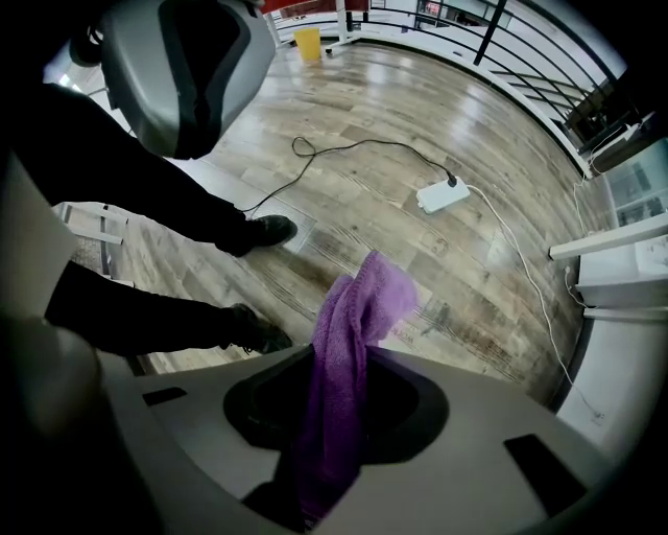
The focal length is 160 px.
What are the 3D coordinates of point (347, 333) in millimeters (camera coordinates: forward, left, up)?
(99, -7, -42)

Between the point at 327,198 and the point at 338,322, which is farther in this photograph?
the point at 327,198

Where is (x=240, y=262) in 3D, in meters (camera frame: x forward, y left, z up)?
(0.569, 0.380, 0.026)

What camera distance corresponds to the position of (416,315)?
0.48 metres

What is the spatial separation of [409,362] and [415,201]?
59.3cm

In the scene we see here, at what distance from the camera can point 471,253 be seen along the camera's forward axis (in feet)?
1.56

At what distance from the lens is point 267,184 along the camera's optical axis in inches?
23.44

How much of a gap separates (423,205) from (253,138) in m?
0.90

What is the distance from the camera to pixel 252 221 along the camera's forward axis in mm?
507

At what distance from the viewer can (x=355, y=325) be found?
0.10 metres

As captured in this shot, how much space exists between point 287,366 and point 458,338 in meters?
0.62

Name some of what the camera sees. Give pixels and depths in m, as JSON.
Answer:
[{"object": "purple cloth", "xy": [354, 346], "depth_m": 0.095}]

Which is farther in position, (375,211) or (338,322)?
(375,211)

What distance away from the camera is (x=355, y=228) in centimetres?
53.3

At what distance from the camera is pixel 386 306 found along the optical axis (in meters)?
0.11

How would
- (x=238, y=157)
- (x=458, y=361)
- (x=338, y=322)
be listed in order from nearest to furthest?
(x=338, y=322)
(x=458, y=361)
(x=238, y=157)

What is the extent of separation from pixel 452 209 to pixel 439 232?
0.12m

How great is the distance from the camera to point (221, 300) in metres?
0.56
